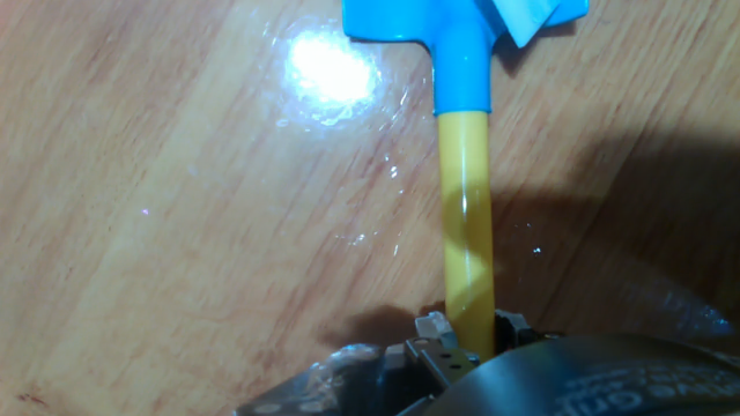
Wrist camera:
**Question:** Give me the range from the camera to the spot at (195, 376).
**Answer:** 25 centimetres

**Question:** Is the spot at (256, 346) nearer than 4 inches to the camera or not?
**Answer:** no

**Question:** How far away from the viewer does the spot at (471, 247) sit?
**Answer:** 19 centimetres

